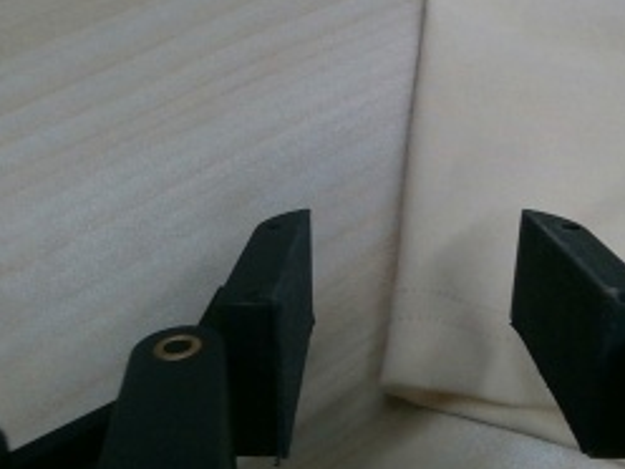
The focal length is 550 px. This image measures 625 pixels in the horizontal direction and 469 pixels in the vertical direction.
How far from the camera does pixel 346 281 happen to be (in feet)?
0.40

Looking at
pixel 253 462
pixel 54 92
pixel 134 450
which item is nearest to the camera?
pixel 134 450

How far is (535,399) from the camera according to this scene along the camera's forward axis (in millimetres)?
114

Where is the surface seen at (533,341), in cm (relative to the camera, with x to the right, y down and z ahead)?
(3.7, 1.8, 8.9)

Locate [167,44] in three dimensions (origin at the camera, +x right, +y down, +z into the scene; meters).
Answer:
(-0.037, -0.049, 0.143)

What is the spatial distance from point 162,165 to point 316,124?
3.8cm

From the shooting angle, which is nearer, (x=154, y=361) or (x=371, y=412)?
(x=154, y=361)

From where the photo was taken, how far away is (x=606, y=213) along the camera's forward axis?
0.13m

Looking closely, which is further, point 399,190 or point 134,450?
point 399,190

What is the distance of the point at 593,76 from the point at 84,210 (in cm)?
13.4

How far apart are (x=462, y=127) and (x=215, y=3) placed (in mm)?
74

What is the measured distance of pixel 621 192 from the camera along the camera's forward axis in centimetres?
12.8

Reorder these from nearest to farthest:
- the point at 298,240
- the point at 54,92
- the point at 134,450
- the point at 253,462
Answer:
the point at 134,450 → the point at 298,240 → the point at 253,462 → the point at 54,92

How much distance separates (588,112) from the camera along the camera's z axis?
13.8cm

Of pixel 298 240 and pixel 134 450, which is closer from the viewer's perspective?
pixel 134 450

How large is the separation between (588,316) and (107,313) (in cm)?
9.4

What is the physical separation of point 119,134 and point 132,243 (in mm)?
28

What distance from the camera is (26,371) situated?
4.57 inches

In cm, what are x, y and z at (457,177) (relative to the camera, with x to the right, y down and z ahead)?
(3.6, -1.4, 13.1)

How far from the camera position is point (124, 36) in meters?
0.14

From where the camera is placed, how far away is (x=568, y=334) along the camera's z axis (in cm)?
7.8

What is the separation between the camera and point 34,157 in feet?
0.43

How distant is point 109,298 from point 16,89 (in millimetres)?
58
